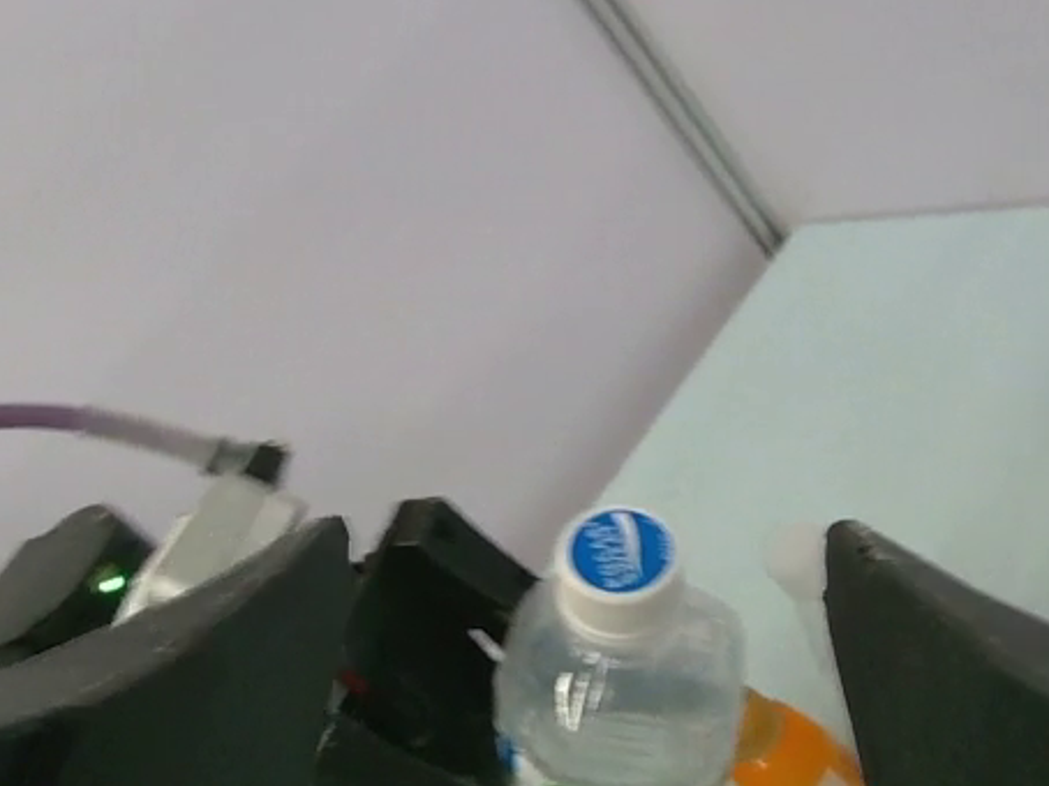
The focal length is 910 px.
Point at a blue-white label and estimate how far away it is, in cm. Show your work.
Location: (620, 551)
Opposite edges: (569, 551), (673, 551)
Size in the image = 673 - 569 = 104 px
Actual size: about 2.6 cm
Depth = focal length * actual size / size in the image = 910 * 2.6 / 104 = 22.8 cm
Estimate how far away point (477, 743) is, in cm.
30.5
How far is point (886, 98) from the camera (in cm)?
83.3
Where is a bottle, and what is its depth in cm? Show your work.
Location: (620, 673)
Opposite edges: (512, 628), (741, 709)
Size in the image = sqrt((741 - 512)^2 + (709 - 628)^2) = 243 px
Actual size: about 6.6 cm
Depth = focal length * actual size / size in the image = 910 * 6.6 / 243 = 24.7 cm
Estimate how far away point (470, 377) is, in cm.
92.0
